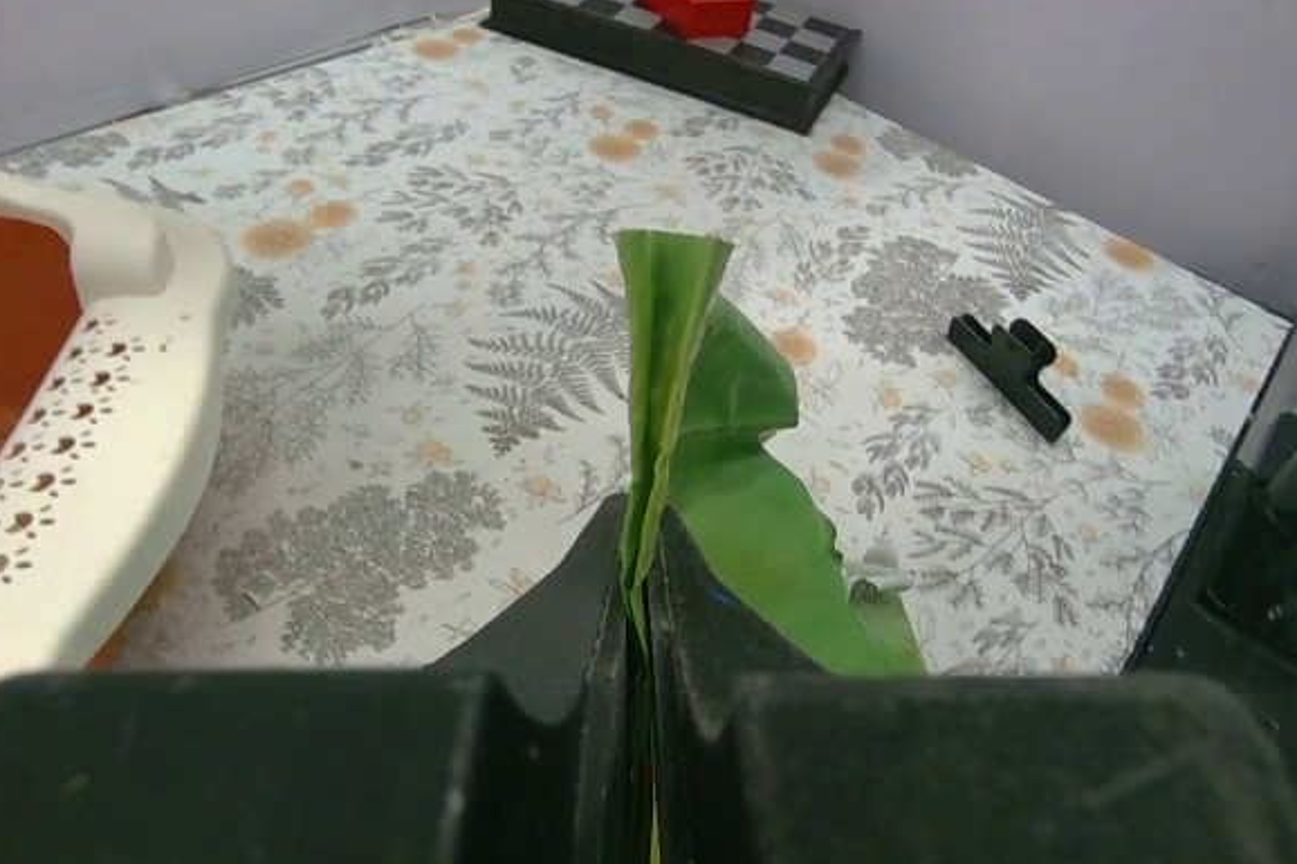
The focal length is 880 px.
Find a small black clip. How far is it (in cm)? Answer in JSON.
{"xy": [1010, 355], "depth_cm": 52.8}
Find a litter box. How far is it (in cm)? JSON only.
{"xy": [93, 299], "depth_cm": 34.0}
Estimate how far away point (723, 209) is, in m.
0.64
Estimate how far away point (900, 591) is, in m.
0.43
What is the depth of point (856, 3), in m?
0.81
